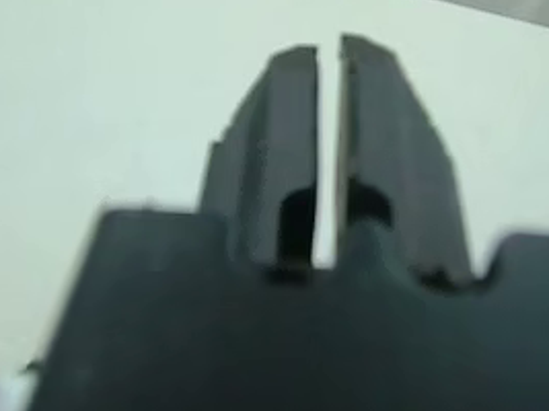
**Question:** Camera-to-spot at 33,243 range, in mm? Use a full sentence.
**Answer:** Relative to the camera, the spot at 33,243 sits at a depth of 221 mm.

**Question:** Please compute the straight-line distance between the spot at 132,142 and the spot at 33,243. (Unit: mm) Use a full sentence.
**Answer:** The spot at 132,142 and the spot at 33,243 sit about 80 mm from each other.

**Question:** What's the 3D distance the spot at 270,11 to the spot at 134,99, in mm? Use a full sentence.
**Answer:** The Euclidean distance from the spot at 270,11 to the spot at 134,99 measures 231 mm.

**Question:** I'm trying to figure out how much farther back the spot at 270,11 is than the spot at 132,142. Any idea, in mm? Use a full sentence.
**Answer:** Behind the spot at 132,142, at a greater camera distance, sits the spot at 270,11, by 224 mm.

